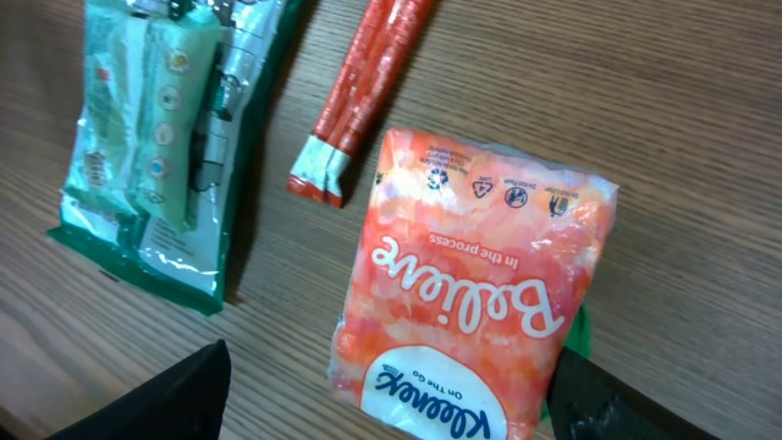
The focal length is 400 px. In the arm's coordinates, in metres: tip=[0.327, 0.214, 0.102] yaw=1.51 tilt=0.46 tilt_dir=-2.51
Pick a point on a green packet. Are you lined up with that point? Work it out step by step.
Green packet: at (169, 262)
Where the gripper would land: (389, 360)
Gap right in the picture ≈ -0.178 m
Gap up in the picture ≈ -0.006 m (as if seen from straight overhead; perspective puts the point's pixel above the landing spot)
Picture right, in the arm's axes = (cos(yaw), sin(yaw)) = (cos(1.51), sin(1.51)) = (0.061, 0.998)
Picture up, in the arm's axes = (-sin(yaw), cos(yaw)) = (-0.998, 0.061)
Move = gap right × picture right + gap up × picture up = -0.178 × (0.061, 0.998) + (-0.006) × (-0.998, 0.061) = (-0.005, -0.178) m
Goal = tip + move = (0.327, 0.214) + (-0.005, -0.178) = (0.322, 0.036) m
Length of the move = √((-0.005)² + (-0.178)²) = 0.178 m
Lined up (within 0.02 m)? 0.178 ≥ 0.02, so no
